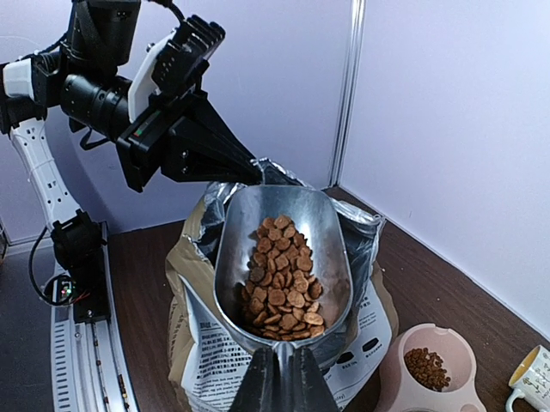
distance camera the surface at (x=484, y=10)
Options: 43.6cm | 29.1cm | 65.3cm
43.6cm
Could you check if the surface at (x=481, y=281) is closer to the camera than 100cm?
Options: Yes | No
Yes
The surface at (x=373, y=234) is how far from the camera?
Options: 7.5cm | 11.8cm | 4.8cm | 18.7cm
18.7cm
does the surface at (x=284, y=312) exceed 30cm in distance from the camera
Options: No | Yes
No
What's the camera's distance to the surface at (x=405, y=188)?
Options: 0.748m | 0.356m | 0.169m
0.748m
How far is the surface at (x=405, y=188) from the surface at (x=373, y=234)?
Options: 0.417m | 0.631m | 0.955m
0.631m
